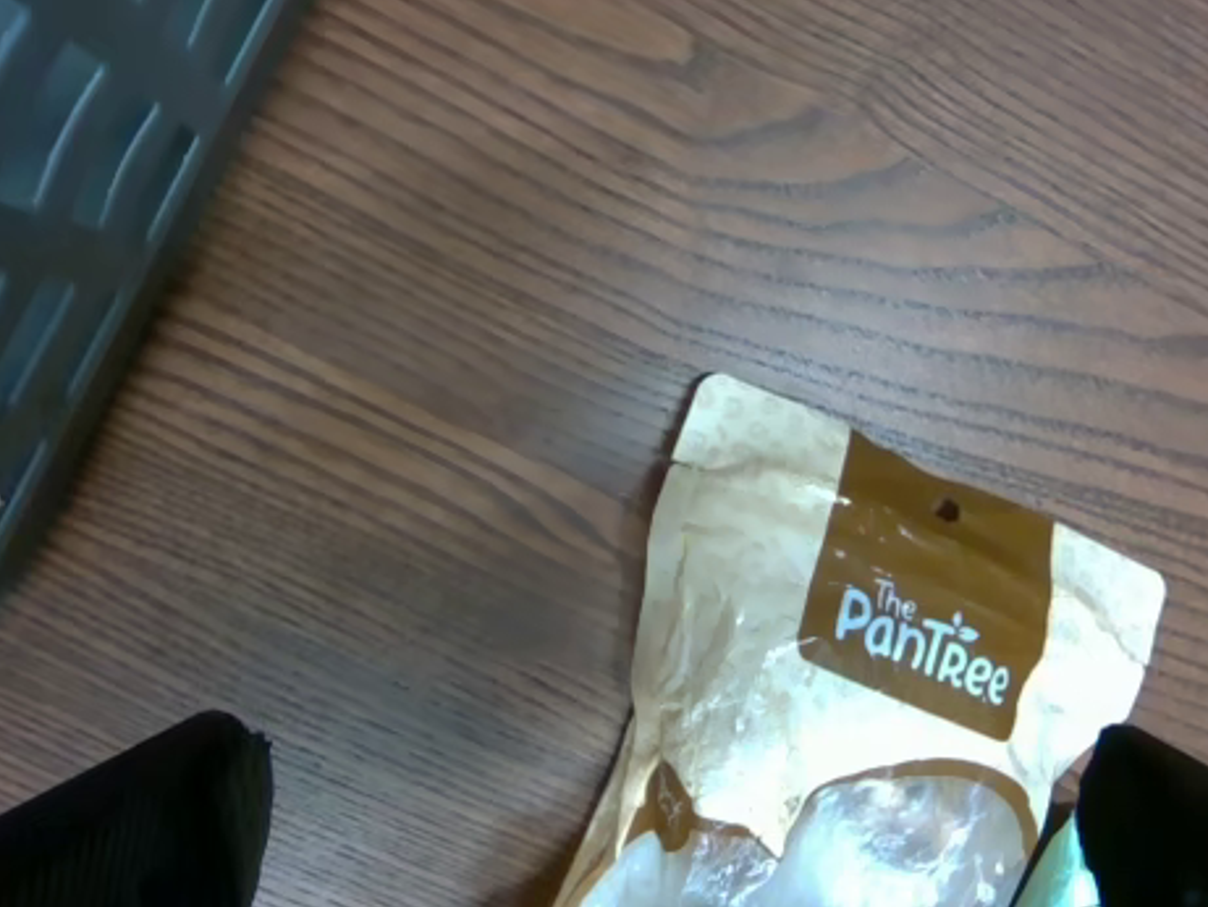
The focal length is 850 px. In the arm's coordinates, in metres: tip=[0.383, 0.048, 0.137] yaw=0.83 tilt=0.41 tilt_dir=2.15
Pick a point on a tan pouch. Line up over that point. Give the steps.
Tan pouch: pixel (897, 635)
Spot straight below the gripper: (603, 554)
Error right in the image ≈ 0.074 m
Error up in the image ≈ -0.017 m
Image right, in the arm's axes = (cos(yaw), sin(yaw)) = (cos(0.83), sin(0.83)) = (0.675, 0.738)
Image up, in the arm's axes = (-sin(yaw), cos(yaw)) = (-0.738, 0.675)
Move = error right * image right + error up * image up = 0.074 * (0.675, 0.738) + (-0.017) * (-0.738, 0.675) = (0.062, 0.043) m
Goal = tip + move = (0.383, 0.048) + (0.062, 0.043) = (0.445, 0.091) m
Distance to move = sqrt(0.062^2 + 0.043^2) = 0.075 m
Lined up to begin with (within 0.02 m)? 0.075 >= 0.02, so no
